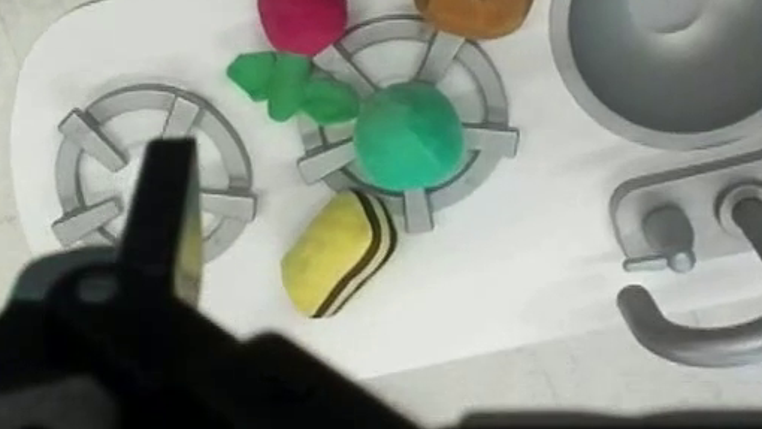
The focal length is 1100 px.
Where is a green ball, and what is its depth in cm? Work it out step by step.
Location: (410, 135)
Opposite edges: (353, 139), (464, 133)
Apparent size = sqrt((464 - 353)^2 + (139 - 133)^2) = 111 px
Real size ≈ 6.7 cm
Distance = focal length * real size / apparent size = 1100 * 6.7 / 111 = 66.4 cm
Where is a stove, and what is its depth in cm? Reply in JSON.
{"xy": [508, 292], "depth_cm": 71.4}
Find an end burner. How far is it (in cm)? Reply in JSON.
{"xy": [96, 139], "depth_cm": 72.4}
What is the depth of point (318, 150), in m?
0.703
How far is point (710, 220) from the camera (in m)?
0.663
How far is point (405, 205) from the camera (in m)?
0.698
